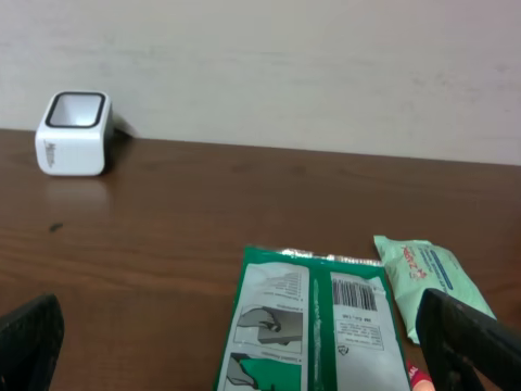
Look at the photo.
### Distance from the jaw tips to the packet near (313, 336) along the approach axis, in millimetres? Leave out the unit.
129

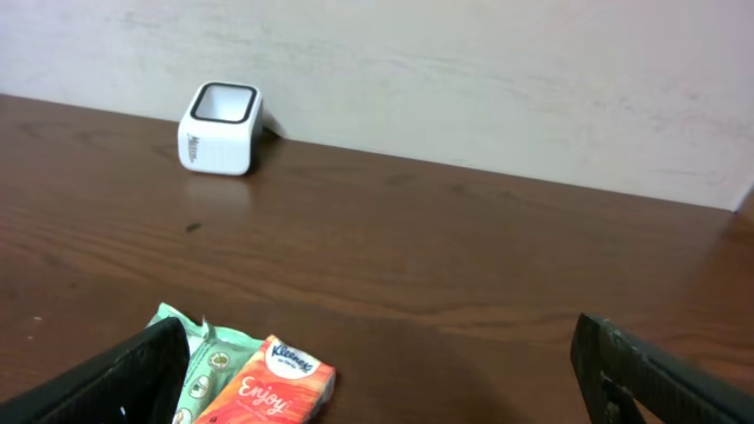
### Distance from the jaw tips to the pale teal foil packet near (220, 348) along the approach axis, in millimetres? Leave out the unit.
108

